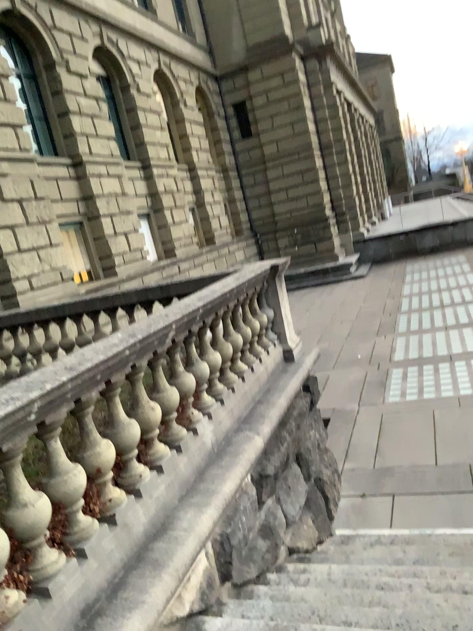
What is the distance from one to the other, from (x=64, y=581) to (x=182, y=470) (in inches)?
43.2

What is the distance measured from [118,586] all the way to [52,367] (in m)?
1.09

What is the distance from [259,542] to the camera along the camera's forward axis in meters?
3.65

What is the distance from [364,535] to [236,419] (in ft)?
5.67

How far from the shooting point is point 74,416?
2.58 m

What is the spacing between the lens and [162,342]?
11.1 feet

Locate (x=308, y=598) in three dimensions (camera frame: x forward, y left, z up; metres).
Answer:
(3.13, -0.44, -1.74)

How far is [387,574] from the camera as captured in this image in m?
3.48

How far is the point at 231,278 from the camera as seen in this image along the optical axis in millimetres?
4594

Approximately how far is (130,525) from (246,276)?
8.40ft

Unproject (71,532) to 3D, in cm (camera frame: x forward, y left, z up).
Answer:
(244, 77, -105)

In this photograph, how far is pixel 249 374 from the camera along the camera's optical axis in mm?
4723

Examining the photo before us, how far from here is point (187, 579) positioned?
2754mm

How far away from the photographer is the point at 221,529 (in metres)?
3.24

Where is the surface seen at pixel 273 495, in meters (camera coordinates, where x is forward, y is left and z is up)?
(4.03, -0.29, -1.44)

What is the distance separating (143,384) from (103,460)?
0.56 m

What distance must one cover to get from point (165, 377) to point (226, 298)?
44.0 inches

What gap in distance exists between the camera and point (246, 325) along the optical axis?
488cm
